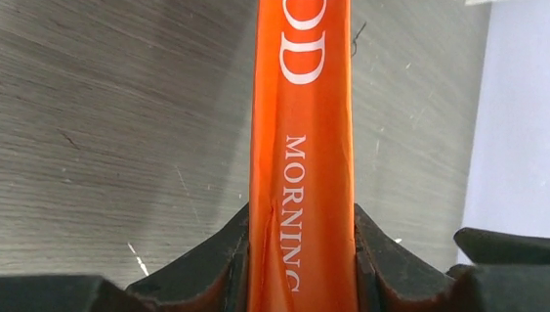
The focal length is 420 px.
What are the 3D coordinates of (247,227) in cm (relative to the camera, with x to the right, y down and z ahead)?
(-0.7, 1.9, 11.6)

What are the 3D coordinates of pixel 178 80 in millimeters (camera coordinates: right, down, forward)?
(-69, -54, 309)

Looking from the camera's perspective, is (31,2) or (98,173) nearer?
(31,2)

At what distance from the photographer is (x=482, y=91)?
32.81 inches

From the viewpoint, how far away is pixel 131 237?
289 mm

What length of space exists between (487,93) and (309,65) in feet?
2.712

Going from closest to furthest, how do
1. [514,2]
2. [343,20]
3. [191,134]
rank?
1. [343,20]
2. [191,134]
3. [514,2]

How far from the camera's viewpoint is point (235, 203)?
1.168 feet

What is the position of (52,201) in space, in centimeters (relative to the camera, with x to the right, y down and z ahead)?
(-12.7, 2.7, 25.2)

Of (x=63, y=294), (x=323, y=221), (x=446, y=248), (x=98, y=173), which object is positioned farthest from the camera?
(x=446, y=248)

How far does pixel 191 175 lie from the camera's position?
32.2cm

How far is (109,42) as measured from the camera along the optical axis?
0.271 metres

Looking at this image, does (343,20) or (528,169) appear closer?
(343,20)

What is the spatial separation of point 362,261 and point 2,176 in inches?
8.55

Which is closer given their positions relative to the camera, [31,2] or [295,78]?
[295,78]

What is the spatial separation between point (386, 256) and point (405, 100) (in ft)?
1.709

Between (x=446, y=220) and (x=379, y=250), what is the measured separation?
2.303ft

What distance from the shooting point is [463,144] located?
77.0cm

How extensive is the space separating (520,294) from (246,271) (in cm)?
7.0

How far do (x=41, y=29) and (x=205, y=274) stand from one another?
0.217m

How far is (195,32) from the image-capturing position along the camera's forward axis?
0.317 meters

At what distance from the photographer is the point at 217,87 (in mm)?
335

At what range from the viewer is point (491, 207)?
0.776 metres
